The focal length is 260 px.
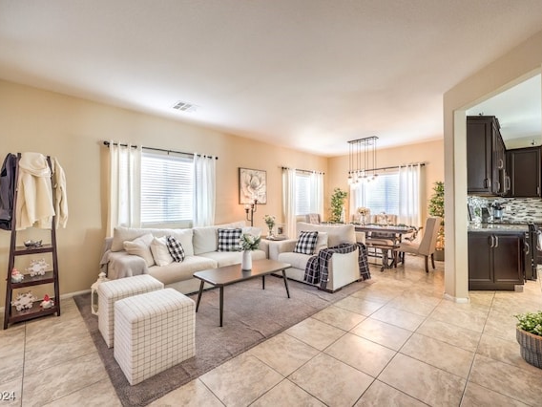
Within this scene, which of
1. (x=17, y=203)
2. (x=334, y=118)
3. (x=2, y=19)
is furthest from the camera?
(x=334, y=118)

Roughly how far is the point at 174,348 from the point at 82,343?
1026mm

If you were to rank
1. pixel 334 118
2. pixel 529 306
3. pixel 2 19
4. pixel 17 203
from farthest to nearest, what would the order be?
pixel 334 118 → pixel 529 306 → pixel 17 203 → pixel 2 19

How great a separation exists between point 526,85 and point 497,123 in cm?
95

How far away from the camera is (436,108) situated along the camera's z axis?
3.97m

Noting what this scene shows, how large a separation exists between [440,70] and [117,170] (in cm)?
435

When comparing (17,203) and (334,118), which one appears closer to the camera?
(17,203)

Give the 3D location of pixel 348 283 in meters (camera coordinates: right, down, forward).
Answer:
(1.18, 1.22, 3.94)

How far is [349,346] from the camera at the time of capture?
2315 millimetres

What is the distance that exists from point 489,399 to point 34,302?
439cm

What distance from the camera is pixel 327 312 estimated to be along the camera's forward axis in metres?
3.02

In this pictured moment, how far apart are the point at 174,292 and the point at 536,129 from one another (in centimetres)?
673

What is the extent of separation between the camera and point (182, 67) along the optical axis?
2725 millimetres

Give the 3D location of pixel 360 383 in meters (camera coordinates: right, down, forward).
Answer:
(0.63, 1.29, 1.85)

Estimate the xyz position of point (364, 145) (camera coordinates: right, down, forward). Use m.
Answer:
(2.26, -1.41, 6.32)

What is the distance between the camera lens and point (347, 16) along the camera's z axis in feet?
6.57

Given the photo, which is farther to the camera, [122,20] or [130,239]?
[130,239]

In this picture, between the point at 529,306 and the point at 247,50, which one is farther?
the point at 529,306

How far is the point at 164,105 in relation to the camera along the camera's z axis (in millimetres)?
3773

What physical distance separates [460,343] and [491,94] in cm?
257

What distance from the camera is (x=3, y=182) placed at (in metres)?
2.64

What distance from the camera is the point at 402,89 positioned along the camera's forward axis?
3306 mm

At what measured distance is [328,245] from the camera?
168 inches
